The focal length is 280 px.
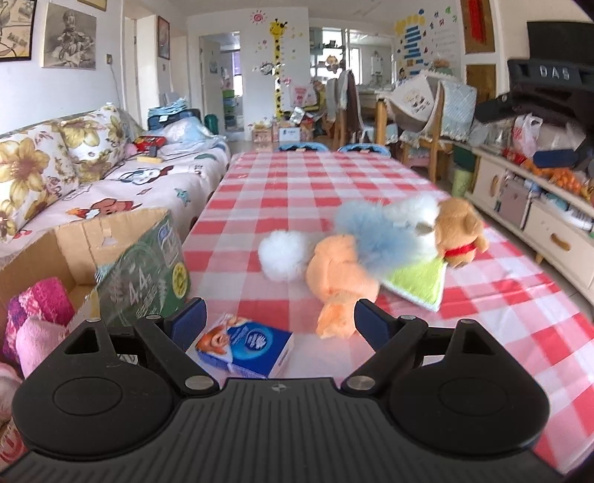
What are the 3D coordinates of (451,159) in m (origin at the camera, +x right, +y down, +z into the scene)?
(1.347, -0.604, 1.840)

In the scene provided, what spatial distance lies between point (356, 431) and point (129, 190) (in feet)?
3.569

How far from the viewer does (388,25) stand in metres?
3.386

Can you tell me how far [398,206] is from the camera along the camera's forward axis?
27.3 centimetres

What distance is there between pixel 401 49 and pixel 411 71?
0.386m

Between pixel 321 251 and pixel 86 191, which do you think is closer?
pixel 321 251

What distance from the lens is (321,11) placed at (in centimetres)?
312.3

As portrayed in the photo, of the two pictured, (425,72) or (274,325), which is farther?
(425,72)

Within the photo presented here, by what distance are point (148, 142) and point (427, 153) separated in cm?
203.7

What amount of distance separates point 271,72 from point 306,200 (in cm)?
372.2

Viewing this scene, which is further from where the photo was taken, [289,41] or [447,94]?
[289,41]

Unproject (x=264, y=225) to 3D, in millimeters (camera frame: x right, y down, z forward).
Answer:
(-28, -16, 433)

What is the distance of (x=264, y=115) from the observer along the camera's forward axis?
148.30 inches

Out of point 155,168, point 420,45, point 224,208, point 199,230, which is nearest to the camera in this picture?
point 199,230

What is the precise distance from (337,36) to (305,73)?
127.7 centimetres

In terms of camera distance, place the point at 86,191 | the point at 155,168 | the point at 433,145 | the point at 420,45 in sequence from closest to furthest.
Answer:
the point at 86,191
the point at 155,168
the point at 433,145
the point at 420,45

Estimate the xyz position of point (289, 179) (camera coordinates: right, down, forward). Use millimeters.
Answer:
(18, -135, 653)

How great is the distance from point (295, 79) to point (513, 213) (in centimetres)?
340.7

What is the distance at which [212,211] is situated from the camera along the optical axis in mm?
489

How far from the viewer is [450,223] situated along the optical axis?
268 millimetres

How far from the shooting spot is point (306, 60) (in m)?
3.414

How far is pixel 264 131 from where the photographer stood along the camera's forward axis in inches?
148.43

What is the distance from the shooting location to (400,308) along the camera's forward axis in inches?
10.06
